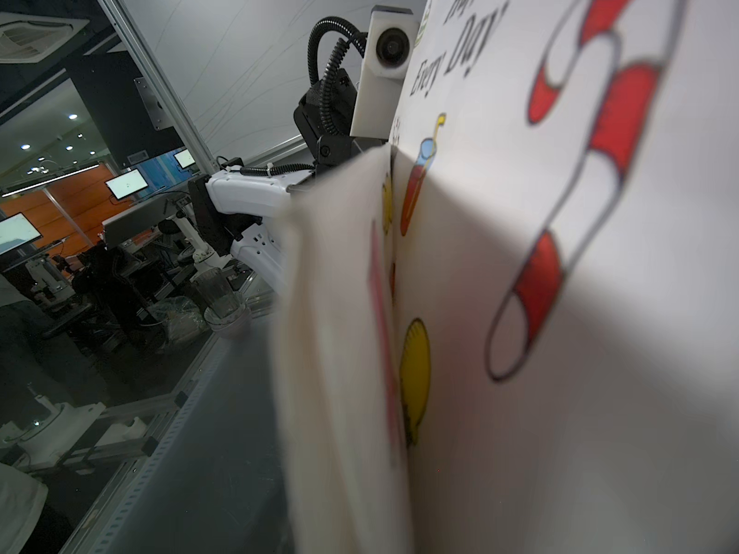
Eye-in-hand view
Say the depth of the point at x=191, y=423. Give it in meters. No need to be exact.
It's about 0.68 m away.

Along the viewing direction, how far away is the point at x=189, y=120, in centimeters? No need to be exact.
Estimated at 70 cm.

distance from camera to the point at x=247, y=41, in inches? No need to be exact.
Close to 24 in.

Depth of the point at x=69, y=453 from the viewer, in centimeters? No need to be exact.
Depth: 69 cm.

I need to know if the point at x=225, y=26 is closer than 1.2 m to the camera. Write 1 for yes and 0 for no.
1

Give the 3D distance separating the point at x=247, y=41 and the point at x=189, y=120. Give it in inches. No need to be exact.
Around 9 in.

